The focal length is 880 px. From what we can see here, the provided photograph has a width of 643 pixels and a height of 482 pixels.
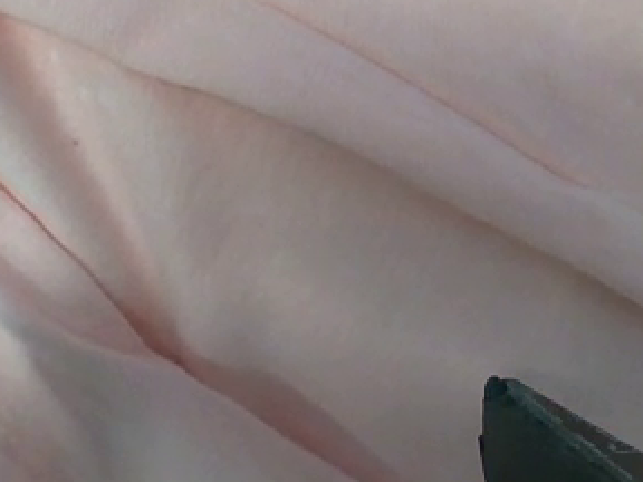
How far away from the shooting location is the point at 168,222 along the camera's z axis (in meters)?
0.17

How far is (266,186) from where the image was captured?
165mm

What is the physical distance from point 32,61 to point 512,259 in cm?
9.7

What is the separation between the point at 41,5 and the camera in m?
0.16

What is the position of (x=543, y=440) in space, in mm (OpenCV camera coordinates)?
(30, 27, 118)

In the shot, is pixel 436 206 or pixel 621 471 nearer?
pixel 621 471

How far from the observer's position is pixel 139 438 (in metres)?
0.18

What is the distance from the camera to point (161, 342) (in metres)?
0.17

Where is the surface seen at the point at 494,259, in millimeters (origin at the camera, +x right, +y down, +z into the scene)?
(32, 4, 166)

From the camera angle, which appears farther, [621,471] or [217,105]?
[217,105]

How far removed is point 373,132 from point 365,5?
22mm

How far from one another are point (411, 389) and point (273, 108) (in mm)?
60

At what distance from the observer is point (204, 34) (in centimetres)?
16.0

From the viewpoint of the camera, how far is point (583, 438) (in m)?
0.11

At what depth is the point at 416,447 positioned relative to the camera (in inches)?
6.81

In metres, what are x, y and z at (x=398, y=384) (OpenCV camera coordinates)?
(0.015, 0.028, 0.171)

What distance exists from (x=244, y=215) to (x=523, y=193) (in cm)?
5.2

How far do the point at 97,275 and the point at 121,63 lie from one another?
1.62 inches

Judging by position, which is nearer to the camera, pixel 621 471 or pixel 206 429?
pixel 621 471

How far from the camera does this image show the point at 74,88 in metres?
0.16

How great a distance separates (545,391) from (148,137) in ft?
0.29
